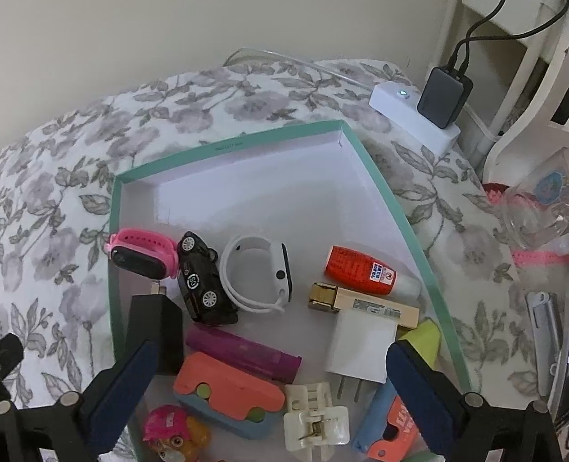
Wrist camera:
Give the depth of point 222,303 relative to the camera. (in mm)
167 mm
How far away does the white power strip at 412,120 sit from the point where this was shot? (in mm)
288 mm
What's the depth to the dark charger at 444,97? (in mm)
236 mm
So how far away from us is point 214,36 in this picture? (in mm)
355 mm
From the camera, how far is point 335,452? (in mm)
143 mm
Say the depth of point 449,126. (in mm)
270 mm
